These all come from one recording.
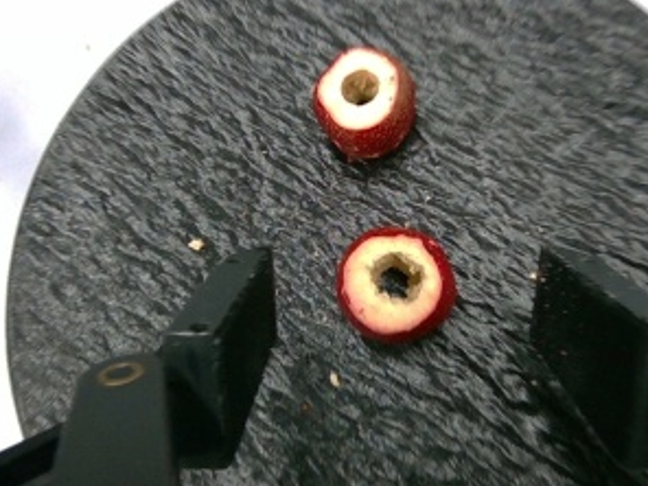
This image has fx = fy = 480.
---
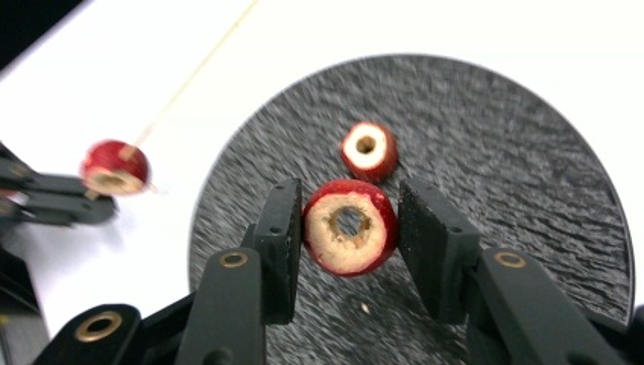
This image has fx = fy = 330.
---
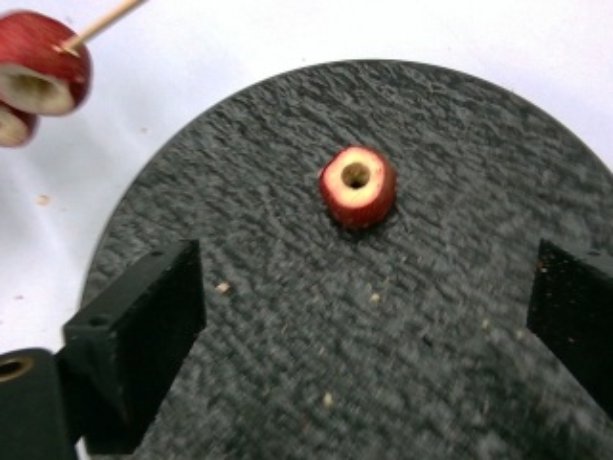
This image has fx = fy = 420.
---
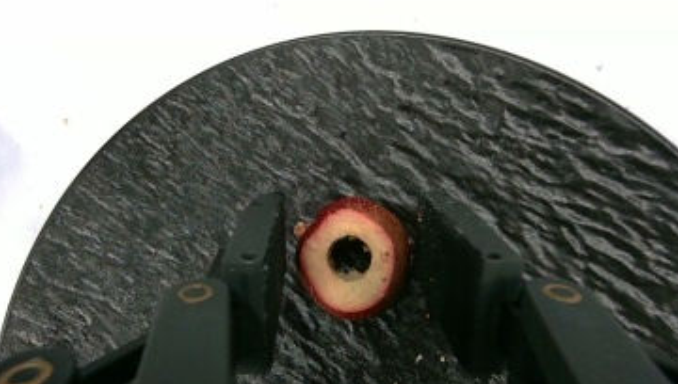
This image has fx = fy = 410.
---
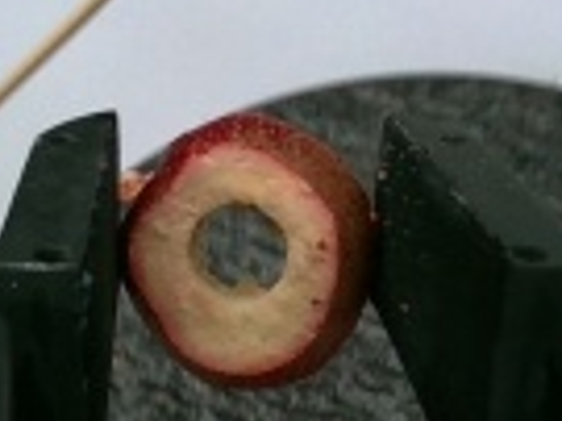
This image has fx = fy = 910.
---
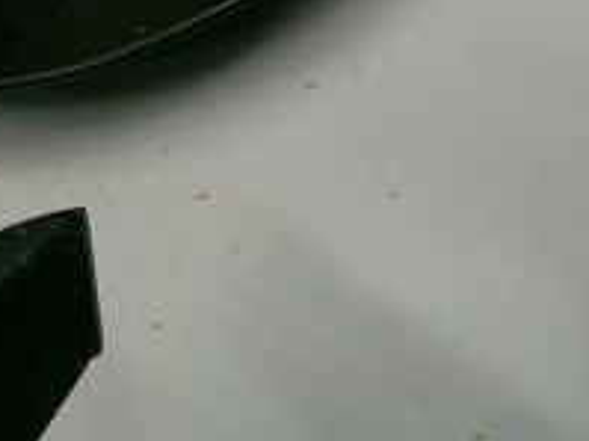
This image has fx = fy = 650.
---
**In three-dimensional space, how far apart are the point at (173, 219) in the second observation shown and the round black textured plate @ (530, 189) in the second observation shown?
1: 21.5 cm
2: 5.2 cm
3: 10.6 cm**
1

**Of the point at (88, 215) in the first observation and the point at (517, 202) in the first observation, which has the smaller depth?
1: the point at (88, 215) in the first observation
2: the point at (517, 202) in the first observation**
2

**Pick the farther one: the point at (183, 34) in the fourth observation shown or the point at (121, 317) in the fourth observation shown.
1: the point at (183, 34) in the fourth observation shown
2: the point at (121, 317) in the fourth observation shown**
1

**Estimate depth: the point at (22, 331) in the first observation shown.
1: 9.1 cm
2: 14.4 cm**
2

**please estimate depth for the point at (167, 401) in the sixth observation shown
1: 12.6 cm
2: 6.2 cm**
1

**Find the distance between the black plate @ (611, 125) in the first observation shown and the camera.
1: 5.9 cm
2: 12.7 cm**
2

